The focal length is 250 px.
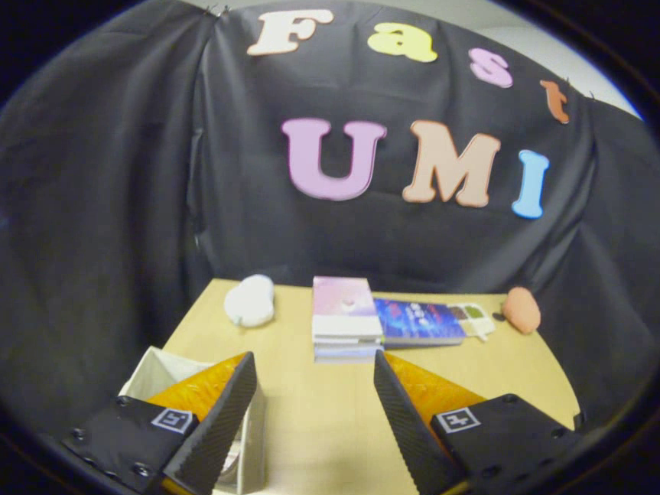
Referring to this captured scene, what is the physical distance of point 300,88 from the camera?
2.326 ft

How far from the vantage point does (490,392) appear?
1.315 feet

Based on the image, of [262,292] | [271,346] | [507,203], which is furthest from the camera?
[507,203]

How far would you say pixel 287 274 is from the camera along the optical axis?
3.302 ft

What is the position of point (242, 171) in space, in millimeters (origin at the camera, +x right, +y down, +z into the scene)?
(-322, -327, 853)

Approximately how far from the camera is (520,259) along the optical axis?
880 millimetres

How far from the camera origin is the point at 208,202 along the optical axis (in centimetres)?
91.2

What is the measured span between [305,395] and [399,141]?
2.863 ft

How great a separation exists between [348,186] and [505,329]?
0.791m

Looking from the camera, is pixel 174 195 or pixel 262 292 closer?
pixel 262 292

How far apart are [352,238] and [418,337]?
49.3 centimetres

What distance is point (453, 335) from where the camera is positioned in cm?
55.9

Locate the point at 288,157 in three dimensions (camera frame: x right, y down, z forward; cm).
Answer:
(-14.2, -36.5, 82.1)

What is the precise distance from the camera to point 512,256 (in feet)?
2.888

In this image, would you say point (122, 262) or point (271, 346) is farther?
point (122, 262)

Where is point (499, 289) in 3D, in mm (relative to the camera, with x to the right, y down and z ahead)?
(773, 202, 936)

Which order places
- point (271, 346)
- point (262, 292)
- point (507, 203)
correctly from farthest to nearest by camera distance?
point (507, 203), point (262, 292), point (271, 346)

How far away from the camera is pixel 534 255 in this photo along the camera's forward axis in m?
0.866

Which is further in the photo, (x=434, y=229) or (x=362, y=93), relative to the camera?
(x=434, y=229)

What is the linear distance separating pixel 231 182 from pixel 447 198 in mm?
799

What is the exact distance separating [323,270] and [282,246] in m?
0.194

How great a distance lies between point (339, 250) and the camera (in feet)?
3.095

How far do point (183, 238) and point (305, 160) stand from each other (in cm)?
62.7
